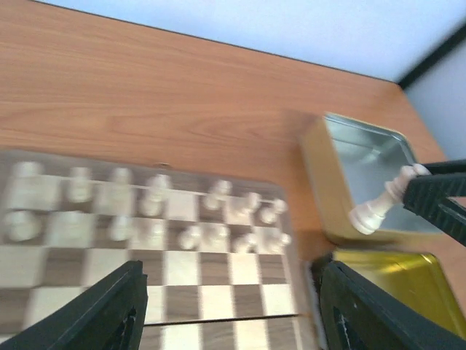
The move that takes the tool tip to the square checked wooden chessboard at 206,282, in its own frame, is 0.024 meters left, 0.119 meters down and 0.117 meters forward.
